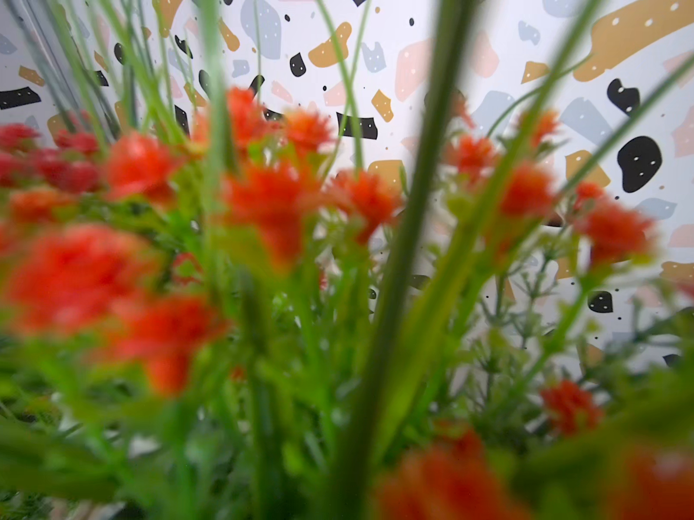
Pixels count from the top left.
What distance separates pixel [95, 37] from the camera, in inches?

18.4

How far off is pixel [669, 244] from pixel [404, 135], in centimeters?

26.4

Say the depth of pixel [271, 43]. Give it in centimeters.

33.7

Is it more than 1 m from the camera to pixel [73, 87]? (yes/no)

No.

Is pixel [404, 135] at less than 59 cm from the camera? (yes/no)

Yes.

